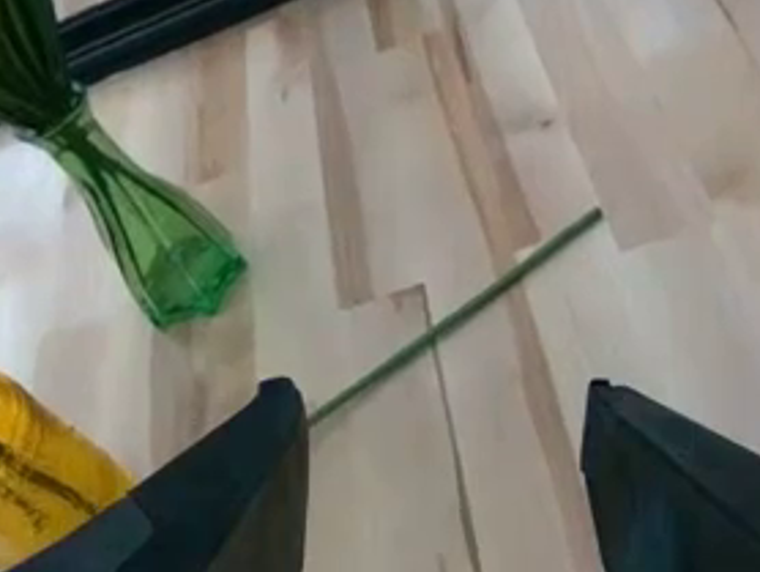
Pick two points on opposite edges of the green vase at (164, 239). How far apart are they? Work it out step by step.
True size ≈ 12.1 cm
Endpoints: (82, 107), (211, 313)
Size in the image = √((211 − 82)² + (313 − 107)²) = 243 px
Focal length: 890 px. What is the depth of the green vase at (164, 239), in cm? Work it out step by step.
Distance from the camera = focal length × true size / size in the image = 890 × 12.1 / 243 = 44.3 cm
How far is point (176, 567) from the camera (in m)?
0.06
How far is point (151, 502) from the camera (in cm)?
7.4
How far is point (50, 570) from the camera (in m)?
0.06
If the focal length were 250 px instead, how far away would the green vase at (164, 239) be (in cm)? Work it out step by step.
Distance from the camera = focal length × true size / size in the image = 250 × 12.1 / 243 = 12.4 cm
